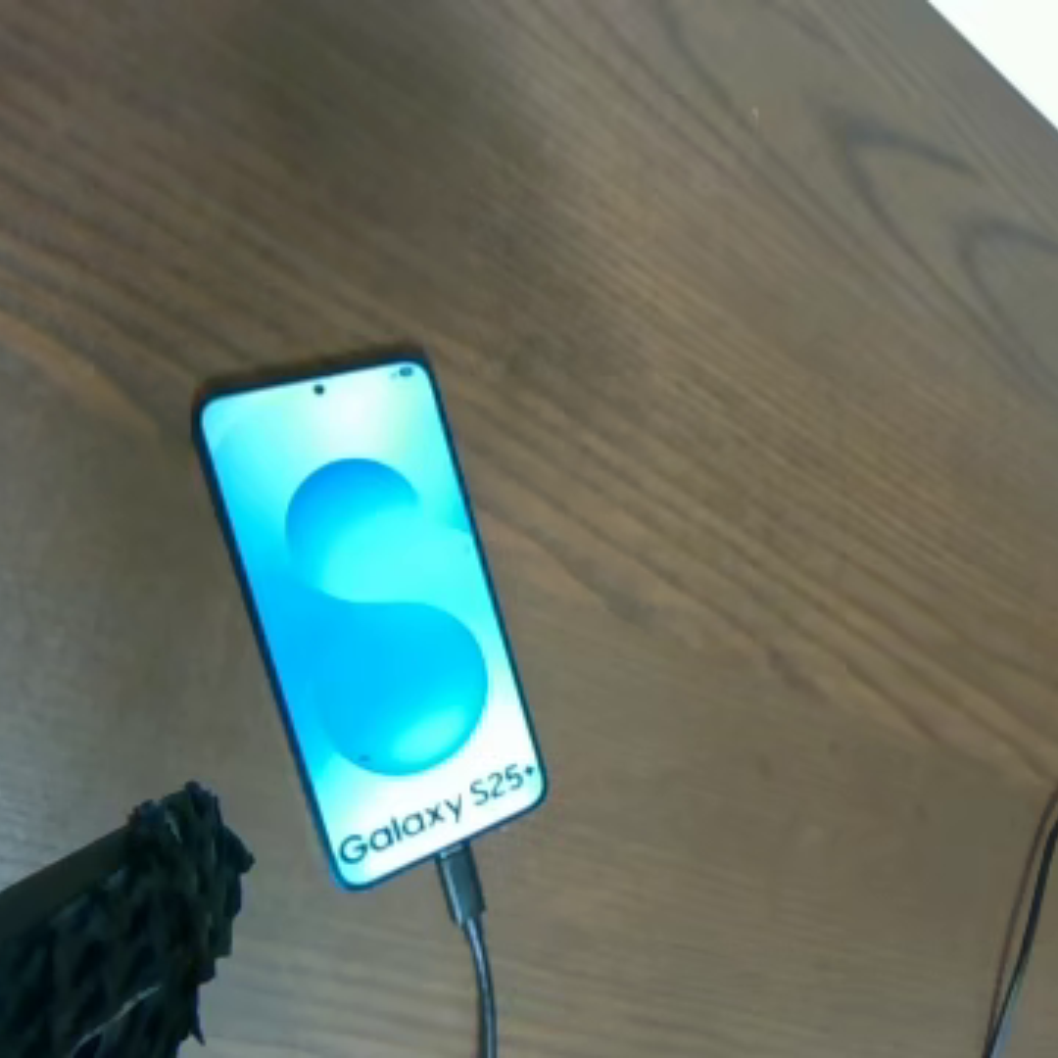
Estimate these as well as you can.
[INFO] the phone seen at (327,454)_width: 0.07 m
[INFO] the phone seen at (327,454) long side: 0.16 m
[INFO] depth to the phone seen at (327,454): 0.30 m
